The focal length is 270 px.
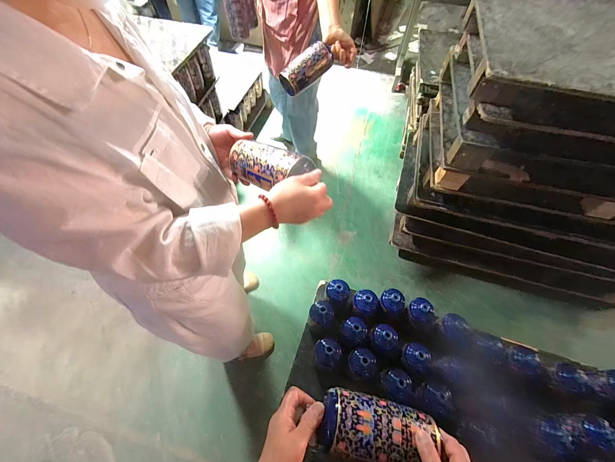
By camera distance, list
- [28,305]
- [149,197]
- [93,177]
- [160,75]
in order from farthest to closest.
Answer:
[28,305], [160,75], [149,197], [93,177]

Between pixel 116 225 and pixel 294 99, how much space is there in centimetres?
129.7

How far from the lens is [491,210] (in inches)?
49.48

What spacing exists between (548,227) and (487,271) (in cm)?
30.2

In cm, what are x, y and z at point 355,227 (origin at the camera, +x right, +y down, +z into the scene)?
(29.4, -2.1, 167.6)

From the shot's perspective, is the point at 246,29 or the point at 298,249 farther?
the point at 298,249

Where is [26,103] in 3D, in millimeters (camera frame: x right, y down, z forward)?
(-261, -119, 255)

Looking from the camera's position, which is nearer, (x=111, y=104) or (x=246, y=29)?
(x=111, y=104)

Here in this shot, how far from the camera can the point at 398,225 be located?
145.1 cm

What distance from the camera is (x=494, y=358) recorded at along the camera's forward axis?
2.668ft

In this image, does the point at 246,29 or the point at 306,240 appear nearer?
the point at 246,29

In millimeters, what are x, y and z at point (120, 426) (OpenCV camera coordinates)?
(-737, 769, 1078)

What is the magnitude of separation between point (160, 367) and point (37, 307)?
28.12 inches

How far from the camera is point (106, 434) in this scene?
3.494 ft

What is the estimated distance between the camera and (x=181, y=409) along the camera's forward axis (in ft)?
3.620

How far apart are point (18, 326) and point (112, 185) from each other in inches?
61.46

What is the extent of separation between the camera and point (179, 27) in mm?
1303

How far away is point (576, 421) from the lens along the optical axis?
740mm

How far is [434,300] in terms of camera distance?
4.488 ft

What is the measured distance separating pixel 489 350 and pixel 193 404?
43.74 inches

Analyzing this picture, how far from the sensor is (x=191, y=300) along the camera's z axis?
597 mm

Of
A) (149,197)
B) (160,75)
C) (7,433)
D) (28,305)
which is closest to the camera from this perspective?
(149,197)

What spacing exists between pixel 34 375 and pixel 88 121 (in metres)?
1.489
